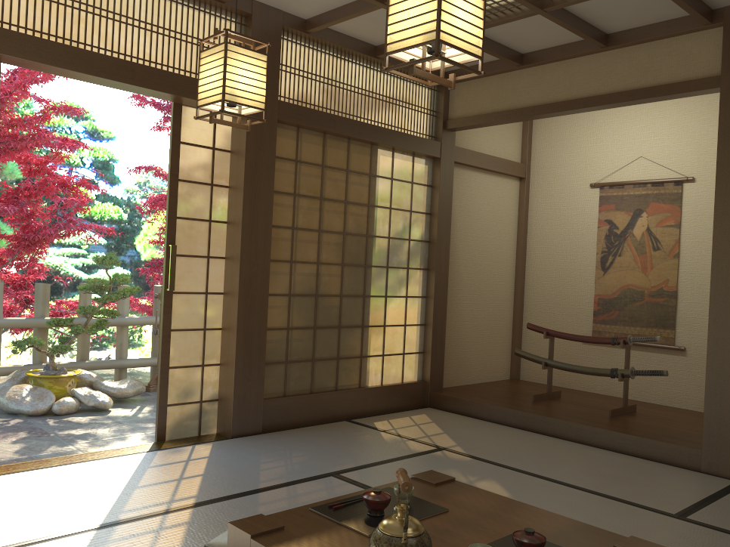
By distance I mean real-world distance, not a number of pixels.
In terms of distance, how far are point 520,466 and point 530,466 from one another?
0.07 meters

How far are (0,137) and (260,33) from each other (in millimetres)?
3005

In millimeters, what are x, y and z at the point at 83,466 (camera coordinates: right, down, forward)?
(-1584, 1087, 3778)

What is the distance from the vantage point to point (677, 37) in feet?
15.0

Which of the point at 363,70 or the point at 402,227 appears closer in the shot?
the point at 363,70

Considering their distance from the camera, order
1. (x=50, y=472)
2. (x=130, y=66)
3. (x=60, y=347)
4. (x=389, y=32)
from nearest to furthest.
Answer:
1. (x=389, y=32)
2. (x=50, y=472)
3. (x=130, y=66)
4. (x=60, y=347)

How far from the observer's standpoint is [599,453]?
182 inches

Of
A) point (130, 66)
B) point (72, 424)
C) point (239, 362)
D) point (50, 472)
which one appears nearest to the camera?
point (50, 472)

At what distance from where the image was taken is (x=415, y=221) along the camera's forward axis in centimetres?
591

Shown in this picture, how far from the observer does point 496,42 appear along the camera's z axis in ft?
16.9

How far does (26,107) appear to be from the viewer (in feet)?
31.3

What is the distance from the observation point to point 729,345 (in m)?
4.21

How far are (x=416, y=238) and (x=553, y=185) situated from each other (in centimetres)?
176

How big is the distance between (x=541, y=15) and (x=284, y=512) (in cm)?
353

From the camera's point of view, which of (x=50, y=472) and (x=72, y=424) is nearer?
(x=50, y=472)

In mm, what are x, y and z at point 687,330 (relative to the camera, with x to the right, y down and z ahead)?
(2778, 492, 5774)

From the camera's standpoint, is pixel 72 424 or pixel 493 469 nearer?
pixel 493 469

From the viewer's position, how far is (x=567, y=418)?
5.14 meters

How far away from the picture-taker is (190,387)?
457cm

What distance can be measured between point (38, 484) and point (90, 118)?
783cm

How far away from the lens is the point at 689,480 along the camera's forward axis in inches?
161

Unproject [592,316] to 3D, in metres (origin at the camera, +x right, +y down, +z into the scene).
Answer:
(2.17, 0.41, 6.41)

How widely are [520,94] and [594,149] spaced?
4.53 ft
